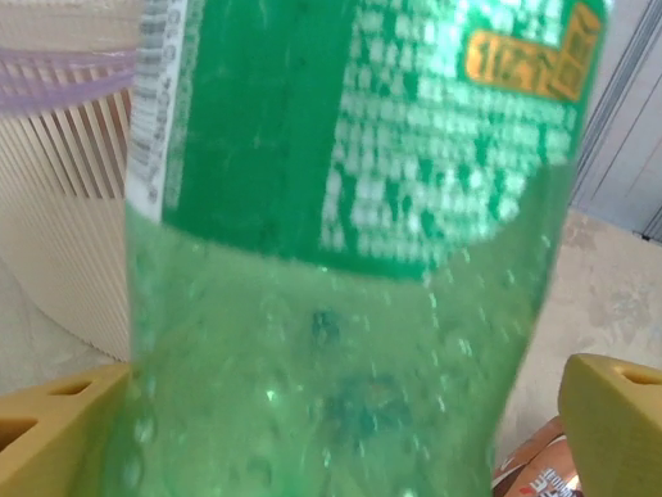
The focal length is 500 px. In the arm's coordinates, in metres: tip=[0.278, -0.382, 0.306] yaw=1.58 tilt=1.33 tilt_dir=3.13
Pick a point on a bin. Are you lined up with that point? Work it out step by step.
Bin: at (44, 213)
Going straight down, the gripper lands at: (350, 379)
Error right in the image ~ -0.152 m
Error up in the image ~ 0.142 m
Image right, in the arm's axes = (cos(yaw), sin(yaw)) = (cos(1.58), sin(1.58)) = (-0.009, 1.000)
Image up, in the arm's axes = (-sin(yaw), cos(yaw)) = (-1.000, -0.009)
Move = error right * image right + error up * image up = -0.152 * (-0.009, 1.000) + 0.142 * (-1.000, -0.009) = (-0.141, -0.153) m
Target = tip + move = (0.278, -0.382) + (-0.141, -0.153) = (0.137, -0.535) m
Distance to move = sqrt((-0.141)**2 + (-0.153)**2) = 0.208 m
Lined up (within 0.02 m)? 0.208 >= 0.02, so no
